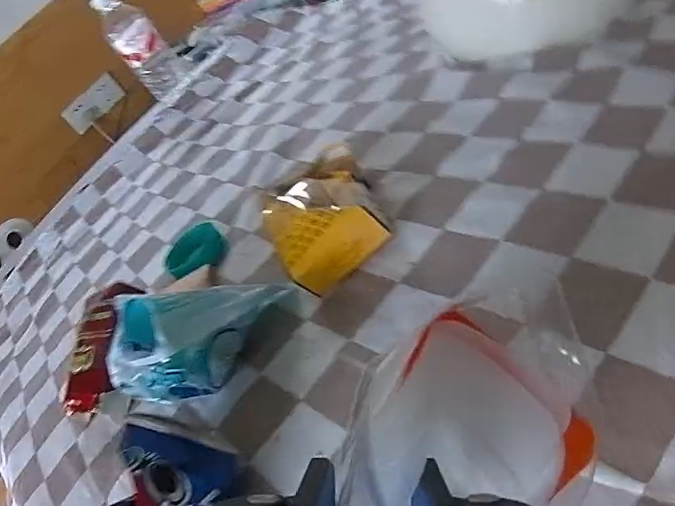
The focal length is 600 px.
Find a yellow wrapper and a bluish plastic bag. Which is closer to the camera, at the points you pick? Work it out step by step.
Yellow wrapper: at (323, 222), depth ~ 30.0 cm
Bluish plastic bag: at (176, 344), depth ~ 26.8 cm
Comparison: 26.8 < 30.0
Closer: bluish plastic bag
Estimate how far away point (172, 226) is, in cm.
50.2
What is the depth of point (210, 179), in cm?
52.8
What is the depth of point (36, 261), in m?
0.662
